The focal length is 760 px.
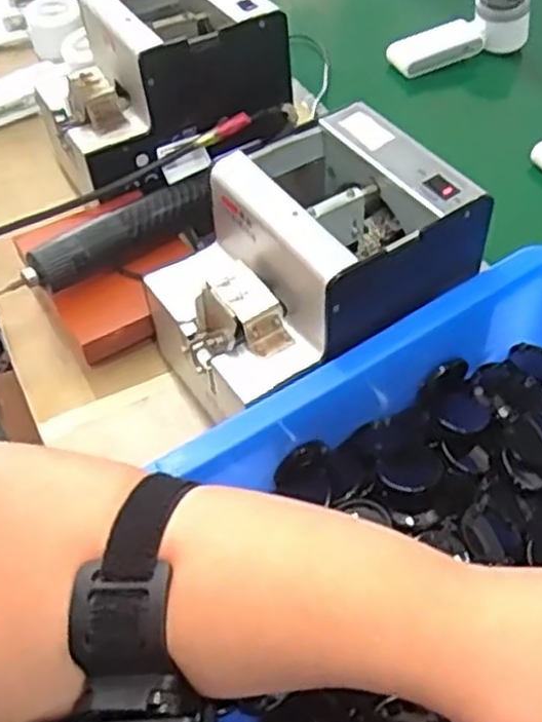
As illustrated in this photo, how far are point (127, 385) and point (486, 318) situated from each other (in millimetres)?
250

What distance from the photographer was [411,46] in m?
0.771

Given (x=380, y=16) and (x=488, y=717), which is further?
(x=380, y=16)

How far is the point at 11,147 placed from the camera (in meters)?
0.733

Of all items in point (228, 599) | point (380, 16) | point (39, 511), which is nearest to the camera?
point (228, 599)

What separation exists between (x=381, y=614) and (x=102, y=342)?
0.315 metres

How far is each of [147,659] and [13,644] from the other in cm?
4.9

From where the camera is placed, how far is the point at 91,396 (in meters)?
0.541

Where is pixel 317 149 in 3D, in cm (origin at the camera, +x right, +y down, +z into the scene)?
(3.1, -14.2, 49.8)

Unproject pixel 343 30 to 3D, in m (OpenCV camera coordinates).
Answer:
(0.125, -0.579, 1.275)

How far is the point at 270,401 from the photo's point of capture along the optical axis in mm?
428

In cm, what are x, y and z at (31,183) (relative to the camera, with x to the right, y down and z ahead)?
(-21.3, -16.0, 69.3)

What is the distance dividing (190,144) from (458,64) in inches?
14.65

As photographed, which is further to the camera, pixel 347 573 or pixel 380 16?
pixel 380 16

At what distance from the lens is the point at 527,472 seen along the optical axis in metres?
0.458

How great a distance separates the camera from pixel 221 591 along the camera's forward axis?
0.282 metres

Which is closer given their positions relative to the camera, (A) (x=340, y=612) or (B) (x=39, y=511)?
(A) (x=340, y=612)

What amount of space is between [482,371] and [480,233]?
3.79 inches

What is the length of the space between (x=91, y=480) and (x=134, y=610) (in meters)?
0.059

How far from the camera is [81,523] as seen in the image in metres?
0.307

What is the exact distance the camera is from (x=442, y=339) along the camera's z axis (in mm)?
467

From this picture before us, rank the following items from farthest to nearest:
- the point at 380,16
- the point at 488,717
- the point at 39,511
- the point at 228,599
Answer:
the point at 380,16 > the point at 39,511 > the point at 228,599 > the point at 488,717

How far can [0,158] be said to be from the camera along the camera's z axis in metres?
0.718
